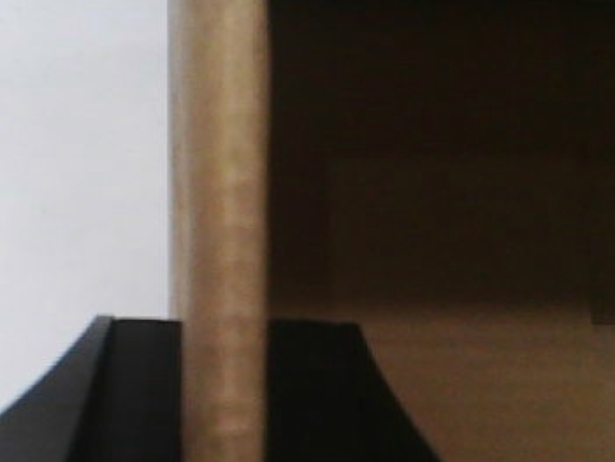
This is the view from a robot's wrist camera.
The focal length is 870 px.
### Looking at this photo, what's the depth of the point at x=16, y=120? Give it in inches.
14.2 inches

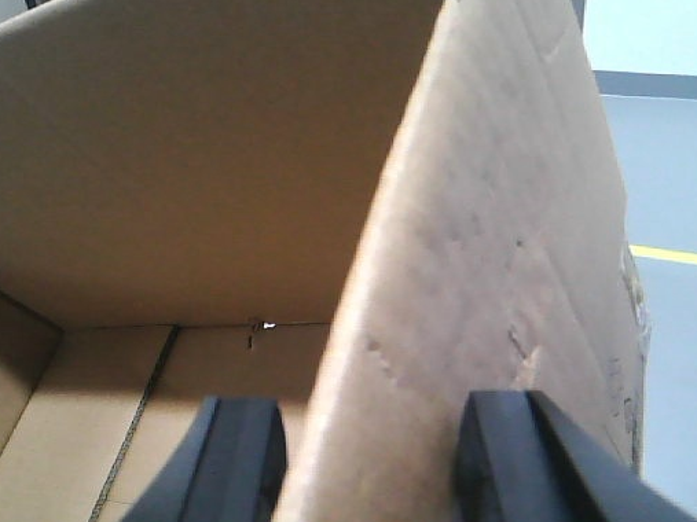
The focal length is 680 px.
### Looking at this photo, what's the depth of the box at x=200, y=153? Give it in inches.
11.4 inches

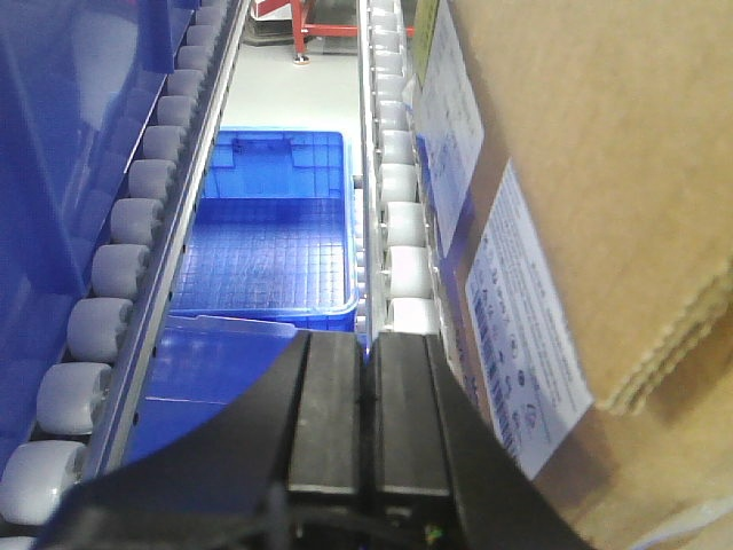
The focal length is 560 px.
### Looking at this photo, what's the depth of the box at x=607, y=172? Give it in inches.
4.5 inches

